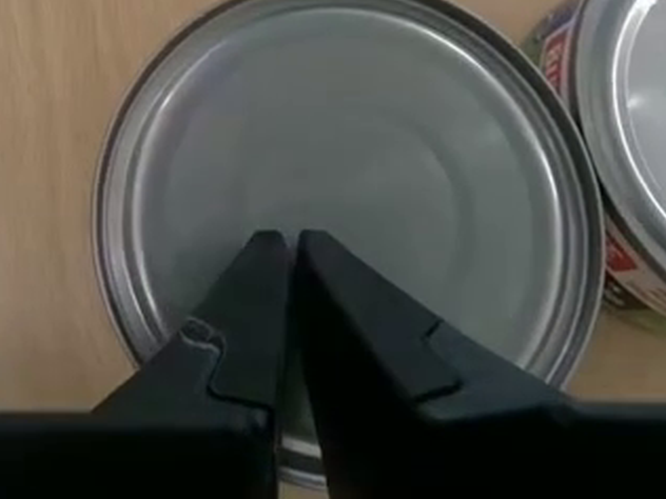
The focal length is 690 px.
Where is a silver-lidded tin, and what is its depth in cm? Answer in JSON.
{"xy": [338, 112], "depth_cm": 11.6}
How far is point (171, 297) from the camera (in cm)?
10.9
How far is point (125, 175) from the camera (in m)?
0.112
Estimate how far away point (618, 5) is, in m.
0.126
